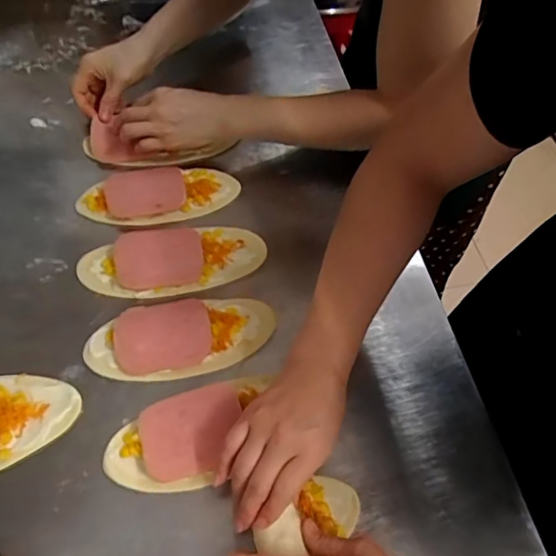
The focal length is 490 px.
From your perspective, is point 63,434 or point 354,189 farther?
point 63,434

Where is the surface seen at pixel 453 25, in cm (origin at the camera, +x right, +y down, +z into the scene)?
(16.7, -24.0, 46.2)

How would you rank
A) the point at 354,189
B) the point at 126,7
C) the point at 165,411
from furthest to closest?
the point at 126,7 → the point at 165,411 → the point at 354,189

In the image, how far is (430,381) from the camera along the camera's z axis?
1.668 ft

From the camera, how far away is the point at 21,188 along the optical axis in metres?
0.61

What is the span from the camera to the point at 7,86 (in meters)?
0.70

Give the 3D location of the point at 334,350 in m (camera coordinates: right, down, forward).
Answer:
(0.048, 0.063, 0.420)

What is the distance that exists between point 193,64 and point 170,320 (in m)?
0.50

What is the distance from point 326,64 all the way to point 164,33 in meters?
0.27

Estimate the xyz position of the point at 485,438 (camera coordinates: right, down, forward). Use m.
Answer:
(0.208, 0.160, 0.486)

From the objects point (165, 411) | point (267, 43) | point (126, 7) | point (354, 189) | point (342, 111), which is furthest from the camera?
point (126, 7)

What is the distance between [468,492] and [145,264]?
39.9cm

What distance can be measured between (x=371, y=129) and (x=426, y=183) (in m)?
0.19

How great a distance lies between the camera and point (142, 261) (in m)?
0.54

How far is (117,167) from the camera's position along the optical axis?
2.088 feet

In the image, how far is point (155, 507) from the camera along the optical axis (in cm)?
43.3

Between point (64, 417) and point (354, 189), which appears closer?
point (354, 189)

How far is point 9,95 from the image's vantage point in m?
0.68

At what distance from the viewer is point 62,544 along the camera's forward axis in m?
0.42

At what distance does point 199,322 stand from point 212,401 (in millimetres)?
82

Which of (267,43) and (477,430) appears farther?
(267,43)

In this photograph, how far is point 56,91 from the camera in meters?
0.72

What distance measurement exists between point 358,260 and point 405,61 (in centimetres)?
23.3
